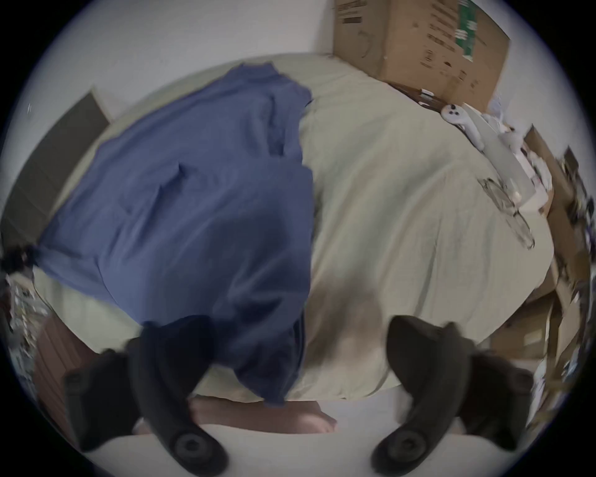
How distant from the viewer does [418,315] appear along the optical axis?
0.338 ft

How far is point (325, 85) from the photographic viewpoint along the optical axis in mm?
226

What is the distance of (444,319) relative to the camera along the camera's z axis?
0.327ft
